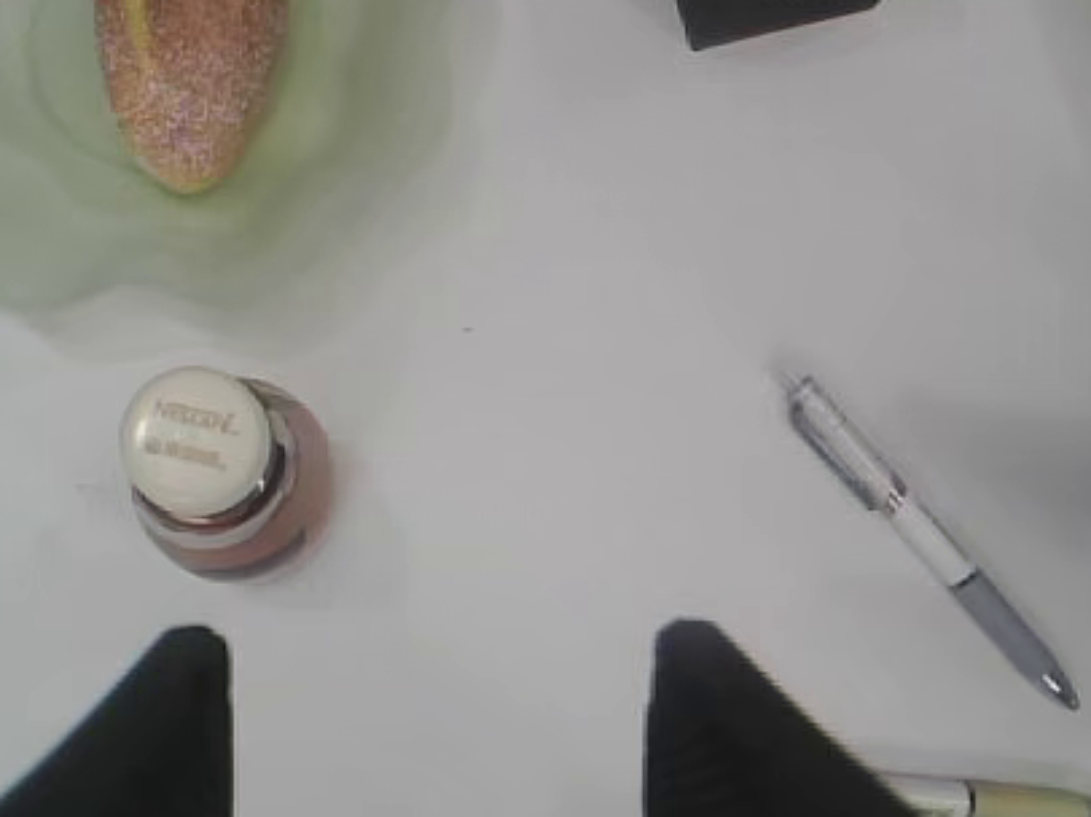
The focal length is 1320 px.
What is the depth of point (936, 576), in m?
0.454
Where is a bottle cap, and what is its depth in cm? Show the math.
Location: (197, 434)
Opposite edges: (197, 369), (197, 520)
Size in the image = 520 - 369 = 151 px
Physical size ~ 3.3 cm
Depth = focal length * physical size / size in the image = 1320 * 3.3 / 151 = 28.8 cm
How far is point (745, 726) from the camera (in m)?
0.097
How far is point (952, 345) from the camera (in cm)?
46.9
